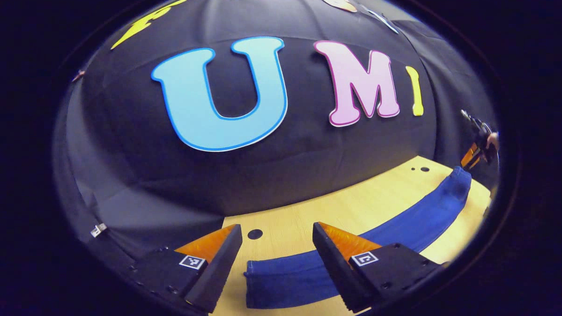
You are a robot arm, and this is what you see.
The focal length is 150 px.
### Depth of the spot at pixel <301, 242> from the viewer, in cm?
39.0 centimeters from the camera.

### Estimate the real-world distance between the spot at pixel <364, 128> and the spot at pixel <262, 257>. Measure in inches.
They're about 21.5 inches apart.

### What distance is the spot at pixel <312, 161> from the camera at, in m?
0.427 meters.

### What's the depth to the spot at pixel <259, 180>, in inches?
Roughly 16.5 inches from the viewpoint.

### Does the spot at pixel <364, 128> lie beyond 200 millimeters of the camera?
Yep

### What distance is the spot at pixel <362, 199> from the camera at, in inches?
The depth is 19.7 inches.

